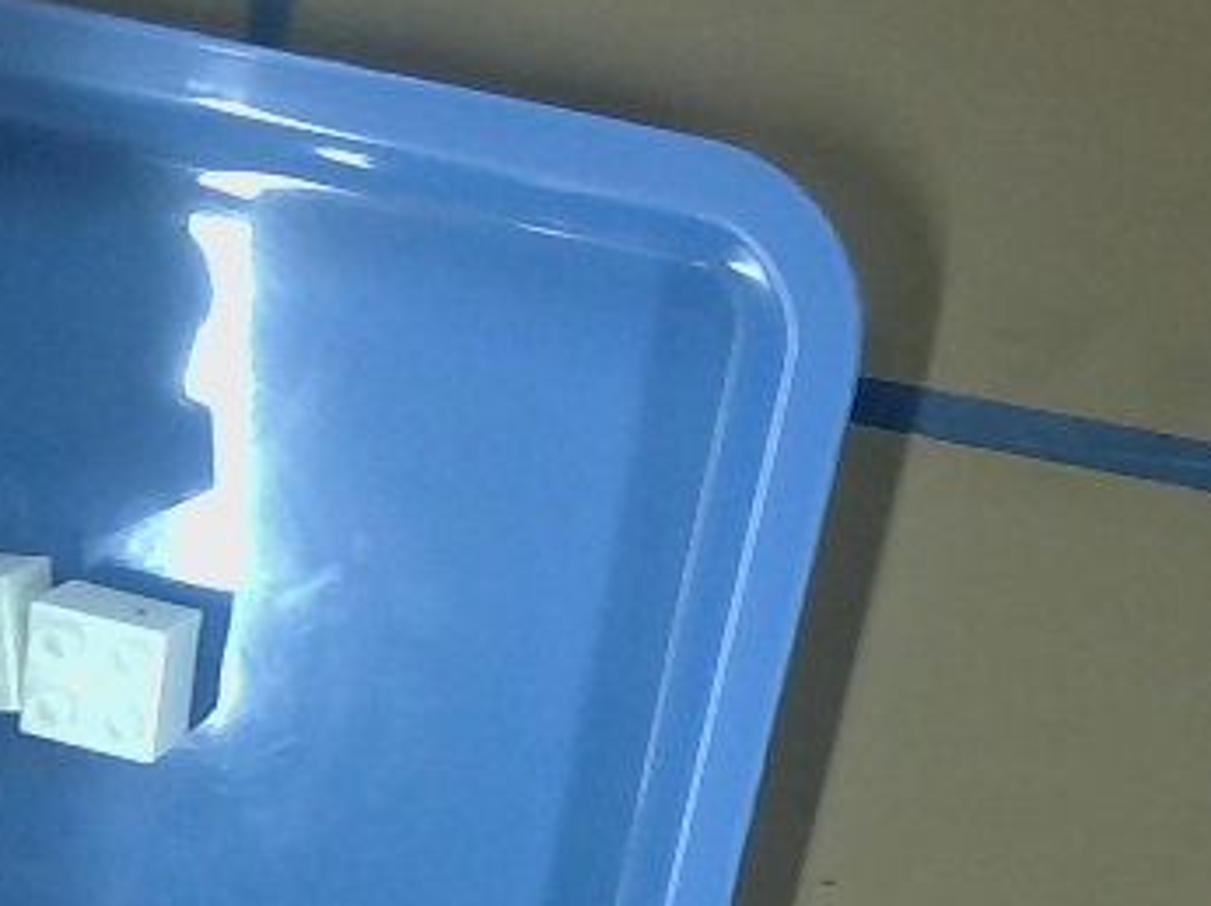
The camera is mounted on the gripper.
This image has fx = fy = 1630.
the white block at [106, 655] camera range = 35.8 cm
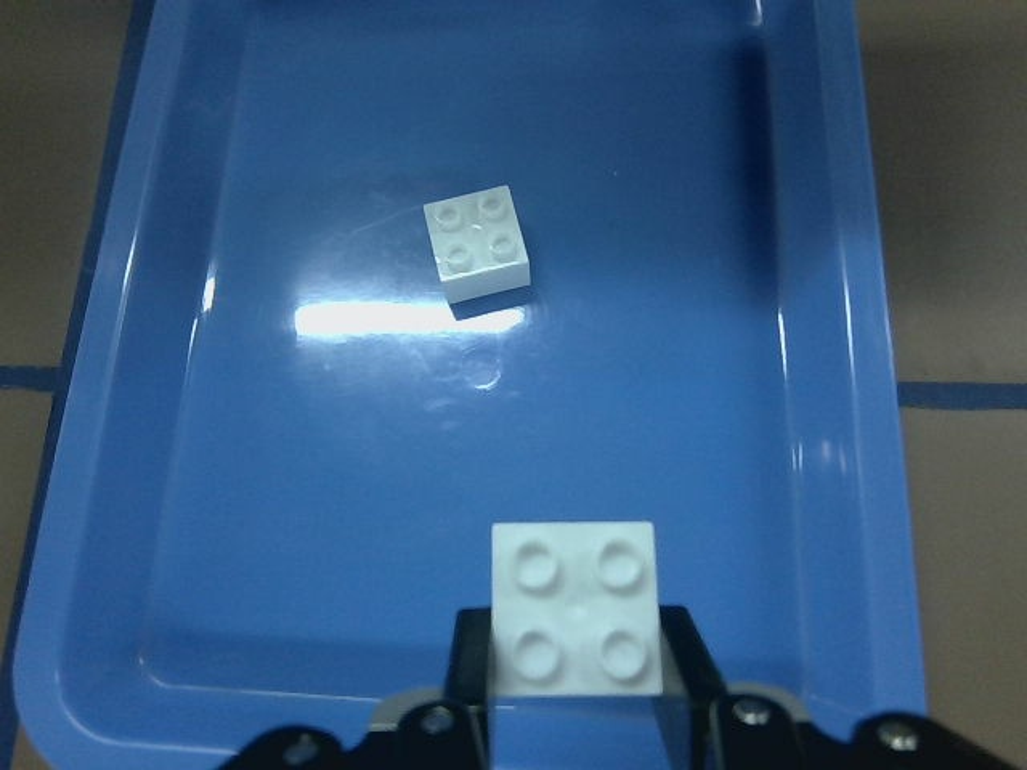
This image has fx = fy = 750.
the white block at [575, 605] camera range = 13.9 cm
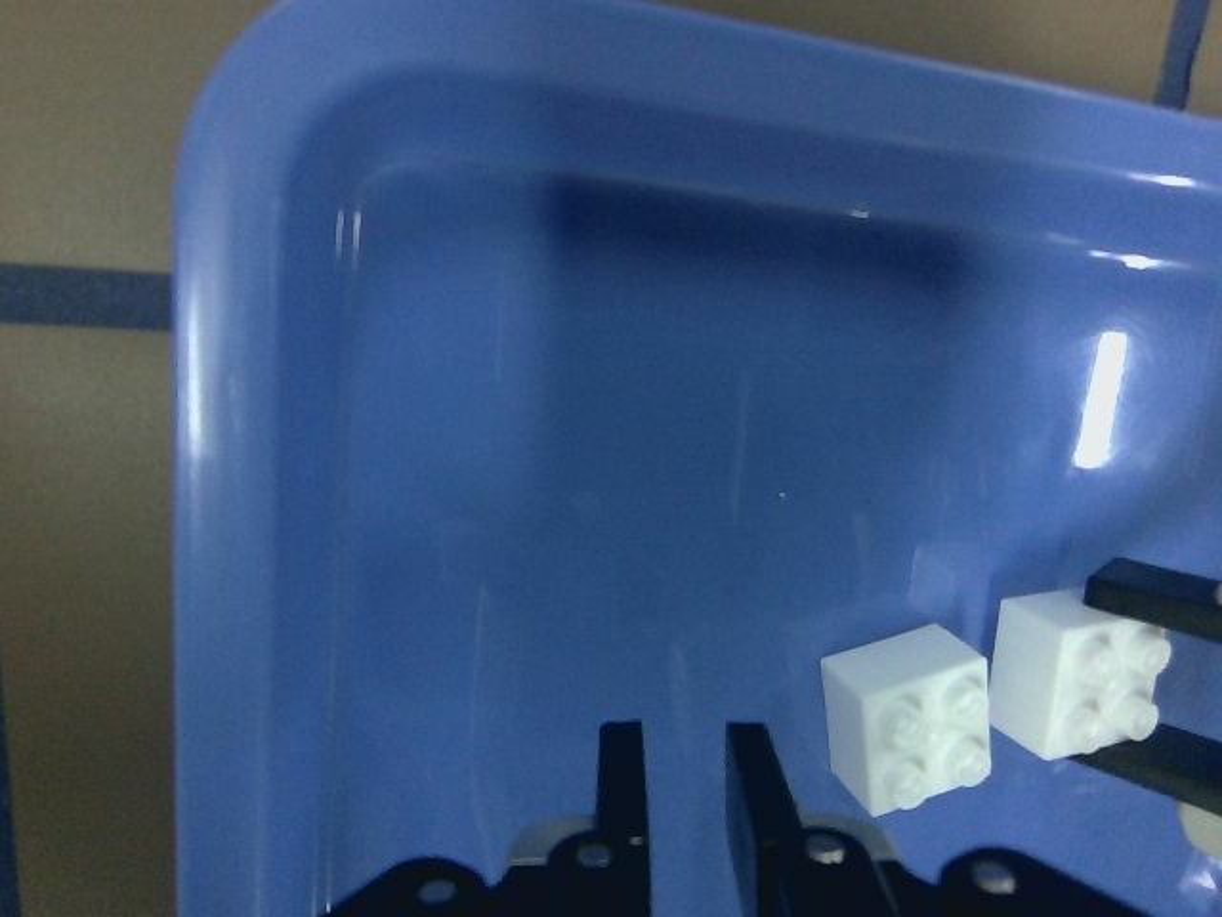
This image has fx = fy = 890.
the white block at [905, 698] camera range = 19.5 cm
